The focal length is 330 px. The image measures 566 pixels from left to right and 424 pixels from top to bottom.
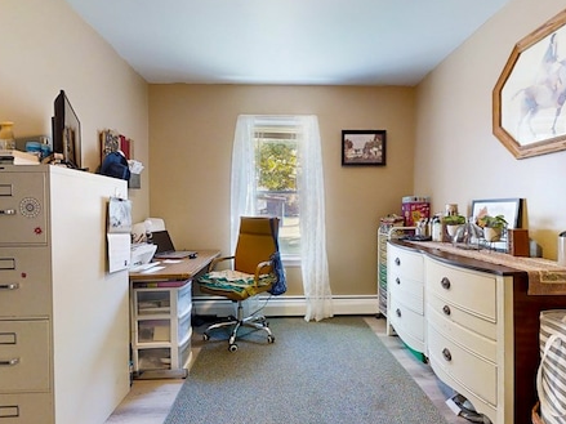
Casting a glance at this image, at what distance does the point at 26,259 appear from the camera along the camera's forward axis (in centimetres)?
138

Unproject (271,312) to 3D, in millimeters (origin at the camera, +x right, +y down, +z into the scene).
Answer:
(-119, 1067, 3485)

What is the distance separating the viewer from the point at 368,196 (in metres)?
3.56

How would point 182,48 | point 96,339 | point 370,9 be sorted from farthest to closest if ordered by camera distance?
point 182,48
point 370,9
point 96,339

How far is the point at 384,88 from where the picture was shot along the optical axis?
3.54 meters

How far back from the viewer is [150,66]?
3.09m

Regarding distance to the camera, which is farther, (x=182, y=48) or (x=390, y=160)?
(x=390, y=160)

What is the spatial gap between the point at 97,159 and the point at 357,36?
2228 millimetres

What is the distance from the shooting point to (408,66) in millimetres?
3057

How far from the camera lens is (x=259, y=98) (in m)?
3.48

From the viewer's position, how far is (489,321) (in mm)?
1481

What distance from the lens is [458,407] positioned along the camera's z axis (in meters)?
1.86

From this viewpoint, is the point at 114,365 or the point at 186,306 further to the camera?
the point at 186,306

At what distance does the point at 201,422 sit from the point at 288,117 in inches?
109

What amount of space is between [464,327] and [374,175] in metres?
2.15

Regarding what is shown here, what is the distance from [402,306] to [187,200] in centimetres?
234

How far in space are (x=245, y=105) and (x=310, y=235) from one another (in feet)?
5.03

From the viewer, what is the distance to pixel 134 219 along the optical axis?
313 cm

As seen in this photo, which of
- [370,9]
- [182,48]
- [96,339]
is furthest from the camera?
[182,48]

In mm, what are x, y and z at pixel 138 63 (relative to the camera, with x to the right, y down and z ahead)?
(-1320, -1359, 3045)

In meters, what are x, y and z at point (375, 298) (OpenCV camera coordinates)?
(1.01, 0.94, 3.54)

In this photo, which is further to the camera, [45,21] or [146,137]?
[146,137]

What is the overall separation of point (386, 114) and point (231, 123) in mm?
1673
